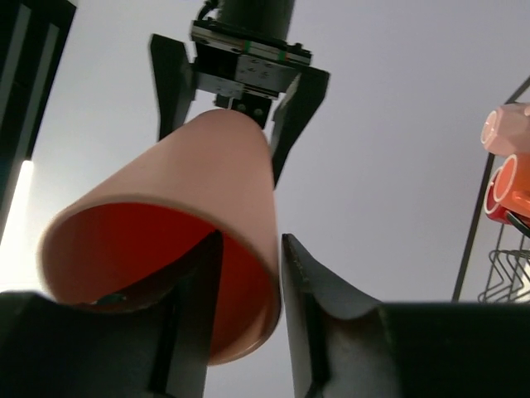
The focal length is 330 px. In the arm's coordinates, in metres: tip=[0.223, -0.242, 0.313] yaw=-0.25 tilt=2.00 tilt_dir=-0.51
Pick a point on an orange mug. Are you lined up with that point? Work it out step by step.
Orange mug: at (512, 184)
Spot straight below the gripper: (250, 239)
Offset right in the picture: about 0.279 m
Offset up in the picture: about 0.087 m
Picture right, in the arm's axes = (cos(yaw), sin(yaw)) = (cos(-0.25), sin(-0.25)) = (0.969, -0.247)
Picture up, in the arm's axes = (-sin(yaw), cos(yaw)) = (0.247, 0.969)
Move = offset right * picture right + offset up * picture up = 0.279 * (0.969, -0.247) + 0.087 * (0.247, 0.969) = (0.292, 0.015) m
Goal = tip + move = (0.223, -0.242) + (0.292, 0.015) = (0.515, -0.227) m
Length of the move = sqrt(0.292^2 + 0.015^2) = 0.292 m
Lined up (within 0.02 m)? 0.292 >= 0.02, so no
